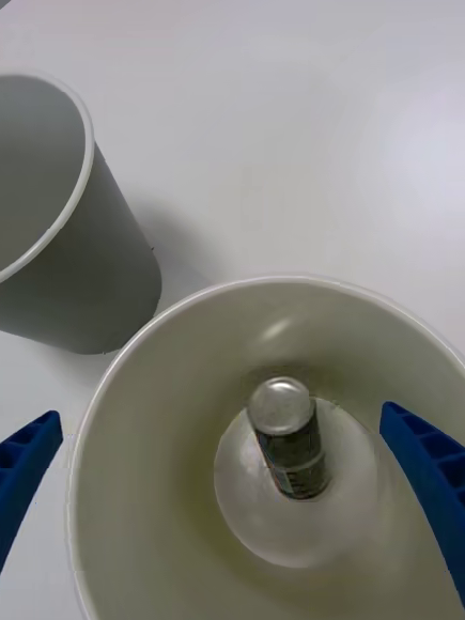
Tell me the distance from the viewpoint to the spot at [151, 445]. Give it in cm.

27.5

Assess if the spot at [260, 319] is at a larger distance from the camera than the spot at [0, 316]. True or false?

False.

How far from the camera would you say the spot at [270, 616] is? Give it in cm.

28.7

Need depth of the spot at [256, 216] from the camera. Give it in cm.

50.5

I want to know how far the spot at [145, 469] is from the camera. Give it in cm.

27.0

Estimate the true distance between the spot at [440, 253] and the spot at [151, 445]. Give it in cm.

36.1

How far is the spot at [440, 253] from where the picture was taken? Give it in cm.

45.4

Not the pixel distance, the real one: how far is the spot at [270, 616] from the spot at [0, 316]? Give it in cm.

28.3

